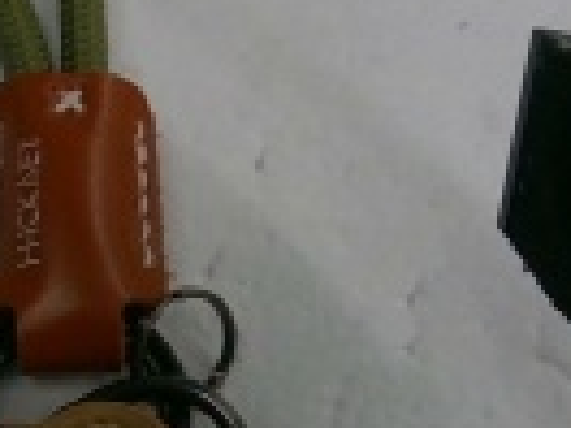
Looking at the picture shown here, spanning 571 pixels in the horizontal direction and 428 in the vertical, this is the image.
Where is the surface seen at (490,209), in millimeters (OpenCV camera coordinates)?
(29, -1, 148)

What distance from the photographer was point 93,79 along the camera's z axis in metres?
0.123

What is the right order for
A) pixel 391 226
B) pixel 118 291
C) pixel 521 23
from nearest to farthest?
pixel 118 291 → pixel 391 226 → pixel 521 23

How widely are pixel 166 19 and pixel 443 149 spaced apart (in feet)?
0.154

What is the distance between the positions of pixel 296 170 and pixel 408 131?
0.020 meters

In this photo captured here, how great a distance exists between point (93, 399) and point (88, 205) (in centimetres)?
2.4

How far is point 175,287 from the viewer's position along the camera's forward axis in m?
0.127

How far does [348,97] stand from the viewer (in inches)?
5.91

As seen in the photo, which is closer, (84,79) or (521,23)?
(84,79)

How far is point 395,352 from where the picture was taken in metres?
0.133

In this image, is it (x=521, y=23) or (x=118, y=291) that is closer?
(x=118, y=291)

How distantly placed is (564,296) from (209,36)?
0.225 feet

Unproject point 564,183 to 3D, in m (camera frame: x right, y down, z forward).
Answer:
(0.028, -0.003, 0.104)

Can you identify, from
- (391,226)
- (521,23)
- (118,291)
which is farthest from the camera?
(521,23)

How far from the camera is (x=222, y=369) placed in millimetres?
124

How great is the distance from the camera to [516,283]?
14.3 centimetres

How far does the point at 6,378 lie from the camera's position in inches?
4.49

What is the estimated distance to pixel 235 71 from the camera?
0.147m

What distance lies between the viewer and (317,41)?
0.154m

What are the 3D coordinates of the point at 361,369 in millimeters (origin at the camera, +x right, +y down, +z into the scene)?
(9, 20, 130)

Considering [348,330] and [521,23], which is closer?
[348,330]

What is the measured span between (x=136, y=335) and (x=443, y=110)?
0.066 m
